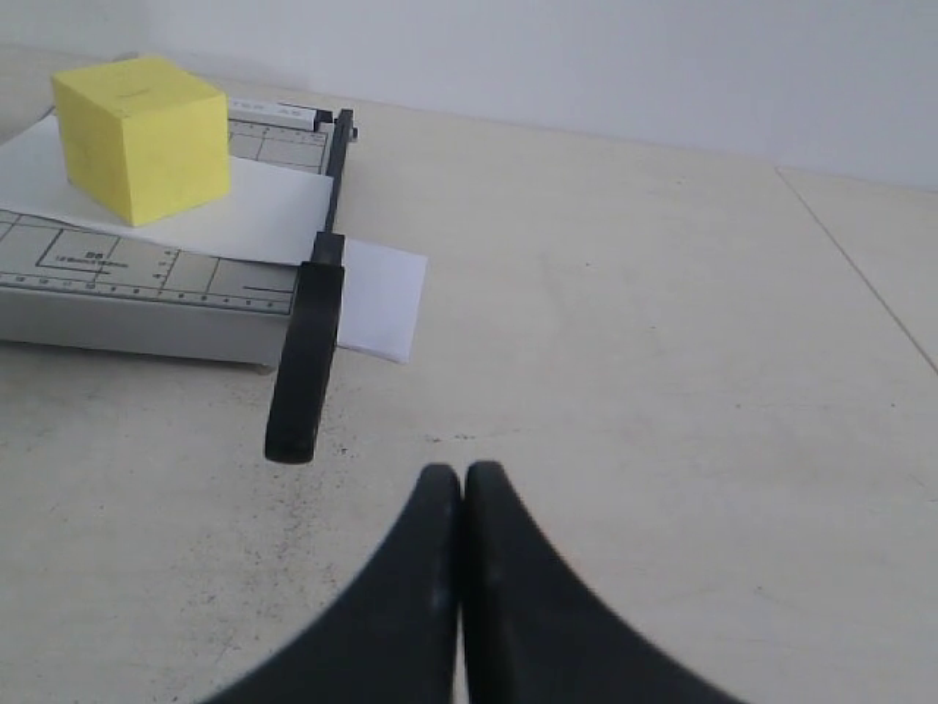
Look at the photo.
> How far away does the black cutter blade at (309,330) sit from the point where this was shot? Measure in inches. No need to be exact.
Depth: 12 inches.
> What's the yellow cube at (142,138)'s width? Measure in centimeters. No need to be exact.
Looks like 8 centimeters.
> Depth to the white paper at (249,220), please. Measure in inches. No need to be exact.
16 inches or so.
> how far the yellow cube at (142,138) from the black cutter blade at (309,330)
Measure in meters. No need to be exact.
They're about 0.15 meters apart.
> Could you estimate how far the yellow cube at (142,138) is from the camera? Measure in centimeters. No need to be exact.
It's about 36 centimeters away.
